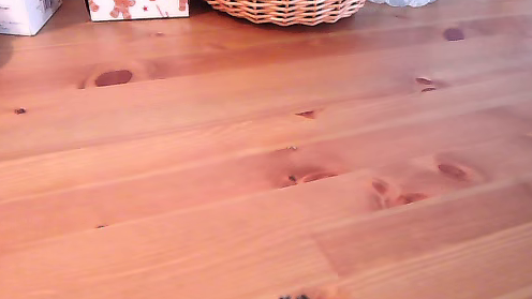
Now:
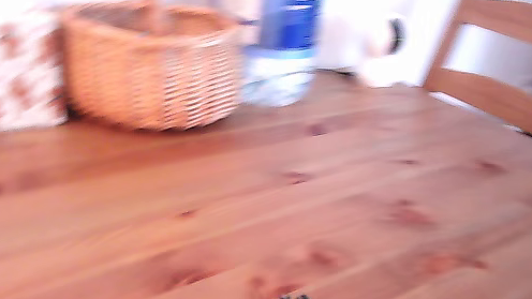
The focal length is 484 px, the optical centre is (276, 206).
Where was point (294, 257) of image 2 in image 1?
[421, 167]
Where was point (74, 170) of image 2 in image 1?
[199, 62]
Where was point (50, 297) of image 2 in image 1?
[178, 179]
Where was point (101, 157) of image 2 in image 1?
[225, 50]
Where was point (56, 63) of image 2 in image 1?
out of view
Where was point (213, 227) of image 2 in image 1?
[336, 129]
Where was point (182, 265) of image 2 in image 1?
[304, 162]
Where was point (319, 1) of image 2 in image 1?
out of view
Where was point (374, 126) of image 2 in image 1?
[523, 34]
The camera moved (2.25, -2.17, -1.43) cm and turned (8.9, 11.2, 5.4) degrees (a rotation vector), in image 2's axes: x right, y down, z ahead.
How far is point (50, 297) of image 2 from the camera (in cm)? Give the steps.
In image 1: (178, 179)
Lens distortion: small
Without the rotation = (178, 179) rotated by (-8.9, -11.2, -5.4) degrees = (75, 270)
Parallax in y = 270 - 297 = -27 px
Pixels from centre = 270 - 206 = 64 px
Depth = (focal length × move down - pixels from centre × move ahead) / parallax = (484 × (-2.17) - 64 × (-1.43)) / (-27) = (-1050.28 - (-91.52)) / (-27) = -958.76 / (-27) = 35.5 cm
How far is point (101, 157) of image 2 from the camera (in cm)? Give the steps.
In image 1: (225, 50)
Lens distortion: small
Without the rotation = (225, 50) rotated by (-8.9, -11.2, -5.4) degrees = (118, 135)
Parallax in y = 135 - 157 = -22 px
Pixels from centre = 135 - 206 = -71 px
Depth = (focal length × move down - pixels from centre × move ahead) / parallax = (484 × (-2.17) - (-71) × (-1.43)) / (-22) = (-1050.28 - 101.53) / (-22) = -1151.81 / (-22) = 52.4 cm
